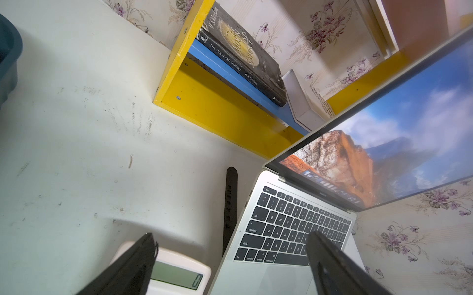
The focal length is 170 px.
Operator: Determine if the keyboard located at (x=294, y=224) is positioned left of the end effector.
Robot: no
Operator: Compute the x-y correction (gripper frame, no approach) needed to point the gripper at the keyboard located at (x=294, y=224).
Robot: right by 9.6 cm, down by 13.4 cm
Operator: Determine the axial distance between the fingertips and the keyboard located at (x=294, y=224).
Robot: about 11.7 cm
